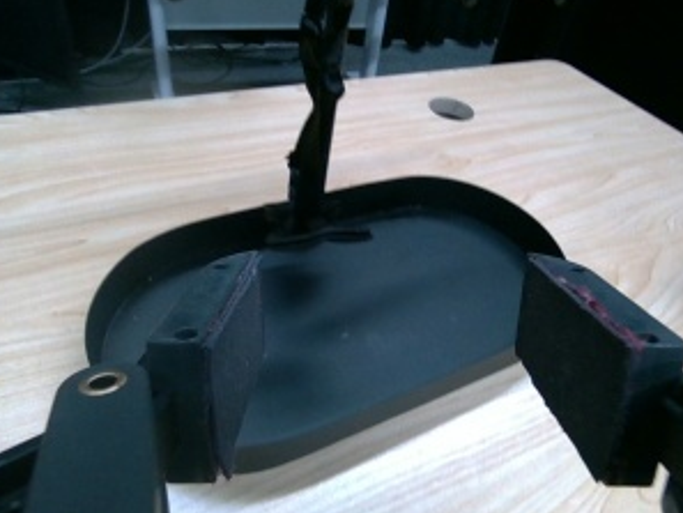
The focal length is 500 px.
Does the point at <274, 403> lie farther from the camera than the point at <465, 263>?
no
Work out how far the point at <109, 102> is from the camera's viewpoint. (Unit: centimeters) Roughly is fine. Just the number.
164
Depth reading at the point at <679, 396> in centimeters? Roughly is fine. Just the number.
7
